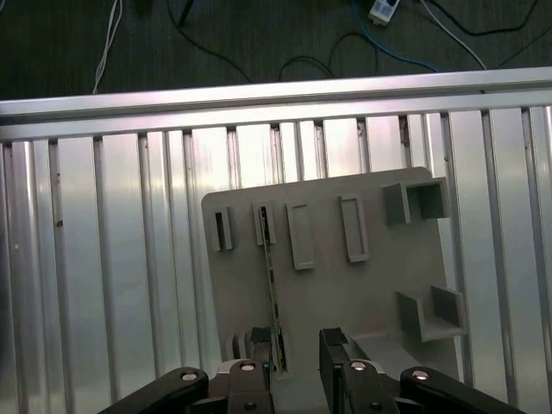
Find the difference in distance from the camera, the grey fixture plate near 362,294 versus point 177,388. 7.9in
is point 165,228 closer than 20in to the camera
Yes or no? yes
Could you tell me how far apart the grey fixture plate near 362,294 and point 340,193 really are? 3.6in
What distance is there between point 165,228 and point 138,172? 2.2in
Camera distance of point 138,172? 12.0in
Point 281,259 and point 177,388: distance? 8.0in
